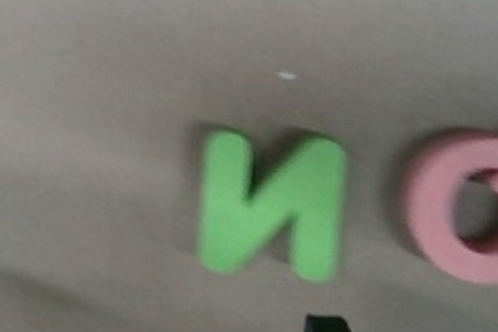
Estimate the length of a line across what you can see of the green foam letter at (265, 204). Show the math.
Actual span: about 3.0 cm
Edge pixels: (203, 200), (341, 210)
Span in the image = sqrt((341 - 203)^2 + (210 - 200)^2) = 138 px
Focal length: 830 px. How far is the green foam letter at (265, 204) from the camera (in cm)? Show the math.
Distance = focal length * actual span / span in the image = 830 * 3.0 / 138 = 18.0 cm
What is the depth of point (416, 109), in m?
0.183
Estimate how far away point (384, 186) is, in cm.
18.6
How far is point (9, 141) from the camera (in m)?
0.192
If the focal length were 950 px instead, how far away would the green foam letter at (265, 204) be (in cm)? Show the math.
Distance = focal length * actual span / span in the image = 950 * 3.0 / 138 = 20.7 cm
